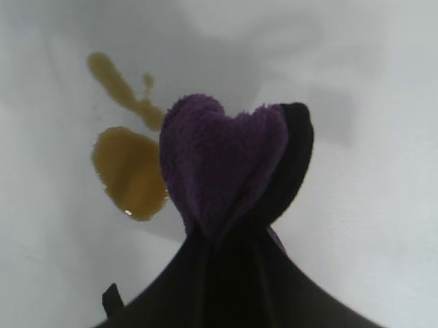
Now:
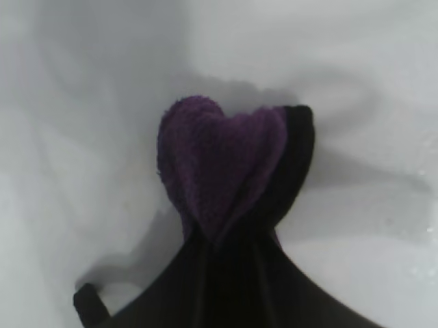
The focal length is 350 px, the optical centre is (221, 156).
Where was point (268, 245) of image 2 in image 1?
on the gripper
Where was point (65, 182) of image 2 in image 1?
out of view
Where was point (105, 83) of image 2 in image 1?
out of view
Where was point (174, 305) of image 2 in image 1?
on the gripper
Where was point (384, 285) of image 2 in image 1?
hidden
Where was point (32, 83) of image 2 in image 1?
out of view
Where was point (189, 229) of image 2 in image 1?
on the gripper
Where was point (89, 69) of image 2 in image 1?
out of view
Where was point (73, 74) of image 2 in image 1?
out of view
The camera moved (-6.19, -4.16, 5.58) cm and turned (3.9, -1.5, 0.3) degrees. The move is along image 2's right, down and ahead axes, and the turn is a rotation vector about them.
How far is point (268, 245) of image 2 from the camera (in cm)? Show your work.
Same point in image 1: it moves with the camera, so can't triangulate
Depth by eye ≈ 9.8 cm
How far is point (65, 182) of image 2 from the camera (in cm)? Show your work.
Same point in image 1: out of view, so can't triangulate
Depth by eye ≈ 15.6 cm
